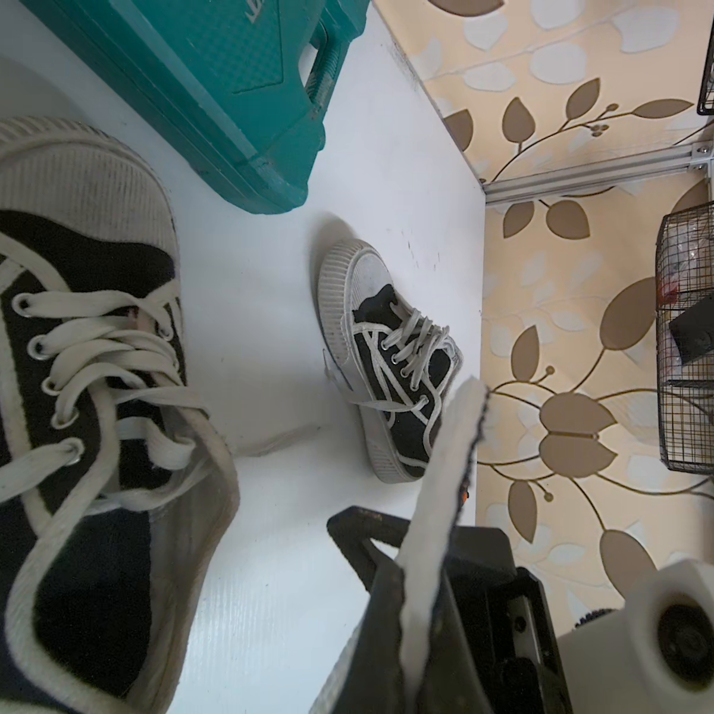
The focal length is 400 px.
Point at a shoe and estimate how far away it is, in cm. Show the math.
Pixel: (395, 355)
Edge pixels: (342, 374), (447, 334)
Apparent span = sqrt((447 - 342)^2 + (374 - 334)^2) = 112 px
Physical span ≈ 10.4 cm
Distance from the camera = focal length * physical span / apparent span = 400 * 10.4 / 112 = 37.1 cm
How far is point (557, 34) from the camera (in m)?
0.498
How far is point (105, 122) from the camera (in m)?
0.202
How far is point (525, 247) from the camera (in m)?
0.842
